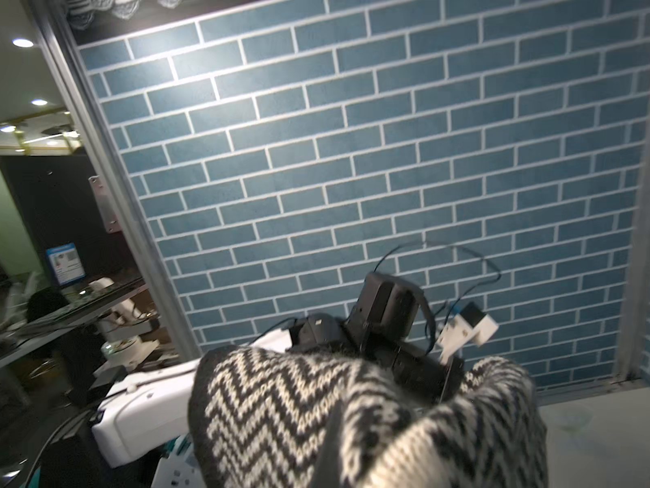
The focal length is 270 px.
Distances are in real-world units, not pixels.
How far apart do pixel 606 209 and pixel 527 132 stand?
237mm

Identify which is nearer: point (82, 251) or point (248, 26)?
point (248, 26)

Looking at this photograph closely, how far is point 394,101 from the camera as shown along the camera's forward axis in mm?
501

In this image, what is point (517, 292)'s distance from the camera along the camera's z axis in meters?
0.585

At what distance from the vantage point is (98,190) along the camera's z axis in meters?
0.644

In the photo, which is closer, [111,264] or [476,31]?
[476,31]

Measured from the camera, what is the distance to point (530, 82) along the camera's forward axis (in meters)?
0.477

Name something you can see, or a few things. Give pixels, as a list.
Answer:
- scarf [285,423]

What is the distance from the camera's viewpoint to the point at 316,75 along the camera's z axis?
1.641 feet

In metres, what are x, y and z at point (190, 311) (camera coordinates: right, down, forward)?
(-0.304, 0.146, 0.656)

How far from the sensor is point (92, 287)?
64.0 centimetres

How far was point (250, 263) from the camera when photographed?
2.010 feet

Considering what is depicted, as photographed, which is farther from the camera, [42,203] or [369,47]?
[42,203]

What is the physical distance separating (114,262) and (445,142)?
2.533 feet

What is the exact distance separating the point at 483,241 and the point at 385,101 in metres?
0.334

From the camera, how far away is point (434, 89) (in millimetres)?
491

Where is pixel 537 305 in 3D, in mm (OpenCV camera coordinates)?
(496, 133, 591)

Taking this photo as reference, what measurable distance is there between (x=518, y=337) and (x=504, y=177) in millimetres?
365
